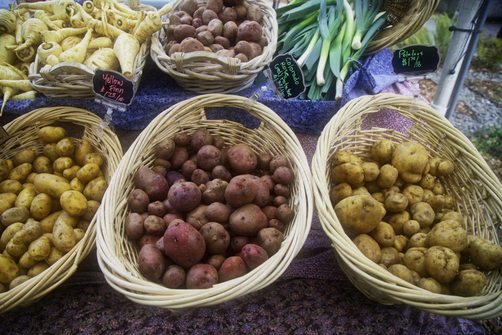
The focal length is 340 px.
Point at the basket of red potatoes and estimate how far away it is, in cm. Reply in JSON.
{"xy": [204, 207], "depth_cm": 67.7}
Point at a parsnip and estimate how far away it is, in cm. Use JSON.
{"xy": [126, 53], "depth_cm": 84.9}
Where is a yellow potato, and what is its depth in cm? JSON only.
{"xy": [51, 184], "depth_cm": 73.2}
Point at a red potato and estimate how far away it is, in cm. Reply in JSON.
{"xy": [184, 244], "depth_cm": 57.3}
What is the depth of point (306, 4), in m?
1.038
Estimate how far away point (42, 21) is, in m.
0.942
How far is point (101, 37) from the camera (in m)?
0.939
